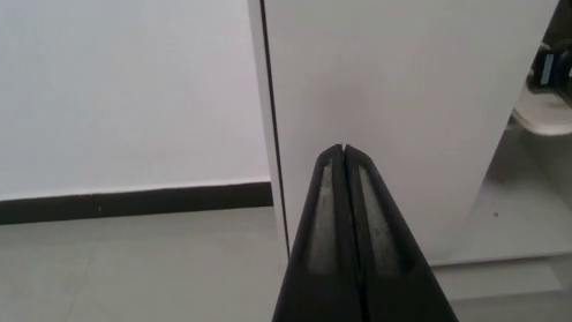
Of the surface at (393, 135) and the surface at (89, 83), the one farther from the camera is the surface at (89, 83).
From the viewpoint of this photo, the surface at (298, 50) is 297 mm away.
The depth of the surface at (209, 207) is 752 mm.
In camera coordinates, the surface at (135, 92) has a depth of 607 mm.
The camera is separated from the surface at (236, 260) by 686 mm.
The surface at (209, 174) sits 714 mm from the camera.
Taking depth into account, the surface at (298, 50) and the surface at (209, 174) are 458 mm apart.
